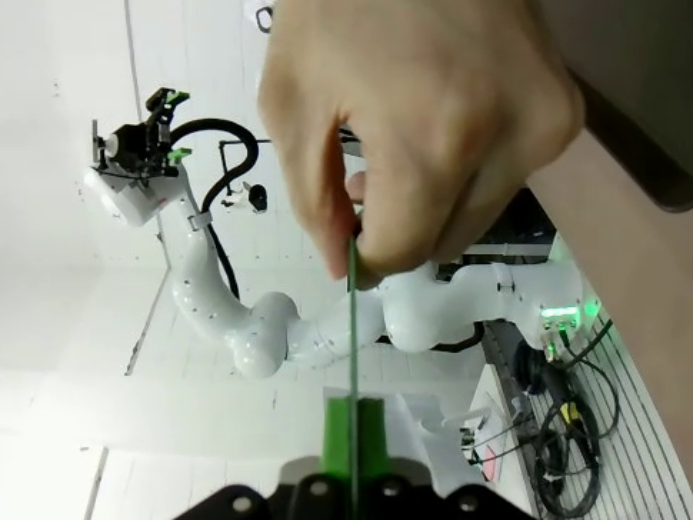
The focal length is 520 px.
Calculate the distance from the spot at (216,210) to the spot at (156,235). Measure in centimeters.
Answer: 53.3cm
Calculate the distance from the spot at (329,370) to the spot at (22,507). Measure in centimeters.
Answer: 206.6cm
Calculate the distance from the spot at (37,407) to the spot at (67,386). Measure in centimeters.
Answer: 25.3cm
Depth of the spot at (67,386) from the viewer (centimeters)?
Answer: 288.3cm
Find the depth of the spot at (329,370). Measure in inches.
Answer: 126.1in
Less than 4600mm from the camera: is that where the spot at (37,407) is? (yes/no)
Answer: yes
